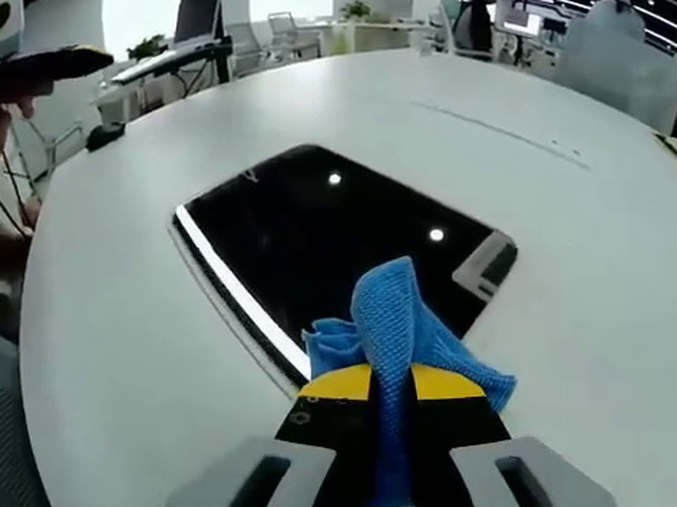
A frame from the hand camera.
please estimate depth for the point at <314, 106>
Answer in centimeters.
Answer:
41.0 cm.
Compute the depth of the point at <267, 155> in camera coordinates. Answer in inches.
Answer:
11.9 in.
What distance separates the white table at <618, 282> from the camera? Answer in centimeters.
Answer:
14.8 cm.
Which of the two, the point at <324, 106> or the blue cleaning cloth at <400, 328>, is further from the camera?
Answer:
The point at <324, 106>.
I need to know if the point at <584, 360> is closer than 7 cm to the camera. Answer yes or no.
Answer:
No.
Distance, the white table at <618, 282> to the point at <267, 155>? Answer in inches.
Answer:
13.5 in.
